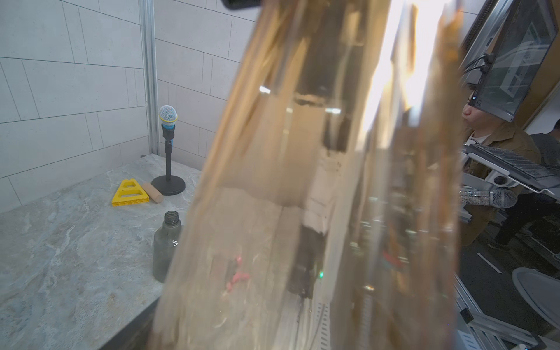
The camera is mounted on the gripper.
Point (46,235) is at a depth of 45.0 cm.
Going straight from point (82,82) to point (190,25) covers 38.0 cm.
The range from the camera to point (82,82) is 58.4 cm.
The segment joining point (102,208) and point (156,199) has a length of 13.6 cm.
From the viewpoint of this photo, point (190,25) is 68.8 cm away.
